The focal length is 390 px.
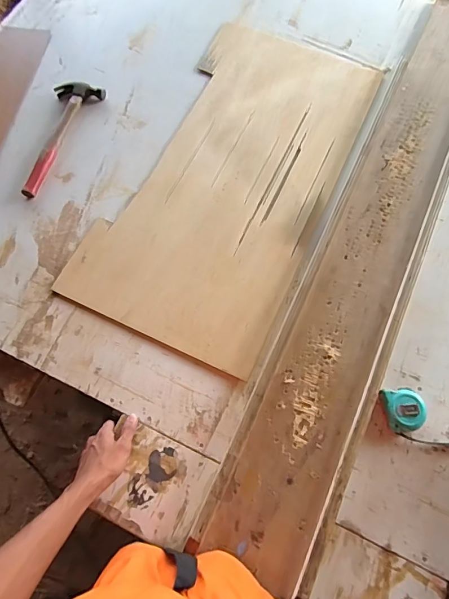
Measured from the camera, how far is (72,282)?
0.749 metres

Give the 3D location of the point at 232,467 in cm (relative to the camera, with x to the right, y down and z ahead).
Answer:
(1.2, 26.3, 61.5)

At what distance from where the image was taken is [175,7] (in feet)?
3.432

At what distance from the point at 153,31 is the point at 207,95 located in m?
0.279

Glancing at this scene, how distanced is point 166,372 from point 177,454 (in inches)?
5.45

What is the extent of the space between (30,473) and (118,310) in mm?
1060

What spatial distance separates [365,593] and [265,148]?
0.825 metres

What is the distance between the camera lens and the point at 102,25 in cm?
102.8

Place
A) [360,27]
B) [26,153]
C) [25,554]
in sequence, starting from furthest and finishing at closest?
[360,27]
[26,153]
[25,554]

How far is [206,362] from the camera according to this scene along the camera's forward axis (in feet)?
2.297

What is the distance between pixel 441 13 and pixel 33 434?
6.043ft

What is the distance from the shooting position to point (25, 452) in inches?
56.67

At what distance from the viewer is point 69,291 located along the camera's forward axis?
746mm

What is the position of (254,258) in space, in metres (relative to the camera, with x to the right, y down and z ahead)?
(0.058, -0.081, 0.770)

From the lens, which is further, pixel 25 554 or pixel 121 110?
pixel 121 110

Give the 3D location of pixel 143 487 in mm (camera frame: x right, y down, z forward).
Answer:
(-130, 301, 632)

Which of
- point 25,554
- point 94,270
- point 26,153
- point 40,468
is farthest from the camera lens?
point 40,468

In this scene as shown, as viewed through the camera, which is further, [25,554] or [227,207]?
[227,207]

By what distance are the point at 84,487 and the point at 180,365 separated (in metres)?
0.245

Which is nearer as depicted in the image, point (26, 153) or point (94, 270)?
point (94, 270)

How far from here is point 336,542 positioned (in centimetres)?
60.2

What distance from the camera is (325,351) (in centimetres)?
68.9

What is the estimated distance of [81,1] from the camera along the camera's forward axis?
41.58 inches
